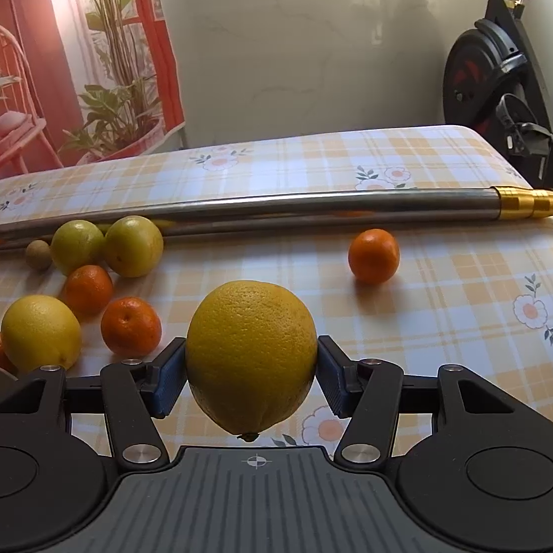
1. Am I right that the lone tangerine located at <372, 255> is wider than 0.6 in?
yes
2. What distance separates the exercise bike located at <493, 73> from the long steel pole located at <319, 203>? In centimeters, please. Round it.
87 cm
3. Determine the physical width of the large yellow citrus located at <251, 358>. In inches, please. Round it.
2 in
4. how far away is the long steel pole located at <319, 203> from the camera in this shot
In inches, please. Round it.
11 in
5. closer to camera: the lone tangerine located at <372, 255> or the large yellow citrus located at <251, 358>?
the large yellow citrus
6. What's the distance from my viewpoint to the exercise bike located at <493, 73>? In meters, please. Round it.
0.74 m
